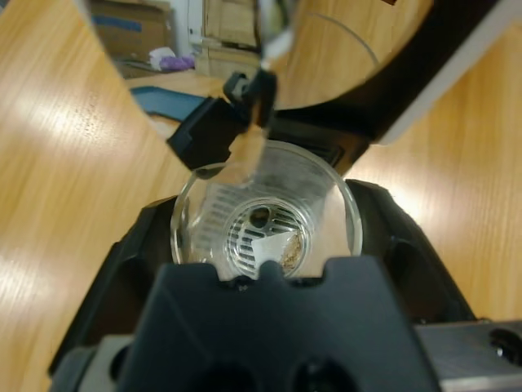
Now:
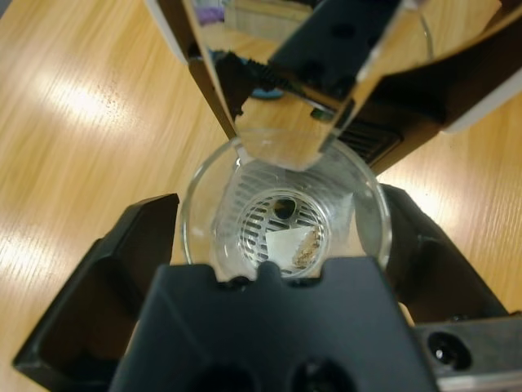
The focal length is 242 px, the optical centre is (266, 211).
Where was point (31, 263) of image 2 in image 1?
[15, 286]
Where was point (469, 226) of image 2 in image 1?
[433, 223]
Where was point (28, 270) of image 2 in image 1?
[12, 292]
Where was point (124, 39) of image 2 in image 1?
[100, 65]
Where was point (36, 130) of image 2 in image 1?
[16, 155]
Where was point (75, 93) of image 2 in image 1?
[54, 118]
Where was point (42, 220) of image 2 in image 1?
[24, 243]
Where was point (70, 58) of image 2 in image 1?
[48, 84]
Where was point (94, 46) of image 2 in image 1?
[71, 72]
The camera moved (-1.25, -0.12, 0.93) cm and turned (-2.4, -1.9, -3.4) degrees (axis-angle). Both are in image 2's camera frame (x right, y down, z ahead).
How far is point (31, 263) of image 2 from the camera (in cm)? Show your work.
Match in image 1: (15, 286)
Lens distortion: too large to triangulate
Depth: about 19.6 cm
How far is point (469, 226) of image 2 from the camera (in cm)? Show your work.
Match in image 1: (433, 223)
Lens distortion: small
Corrected for the turn = (433, 223) rotated by (2.4, 1.9, 3.4) degrees = (444, 223)
Parallax in x = 444 - 469 = -25 px
Pixels from centre = 444 - 266 = 178 px
Depth = (focal length * move right - pixels from centre * move ahead) / parallax = (242 * (-1.25) - 178 * 0.93) / (-25) = (-302.5 - 165.54) / (-25) = -468.04 / (-25) = 18.7 cm
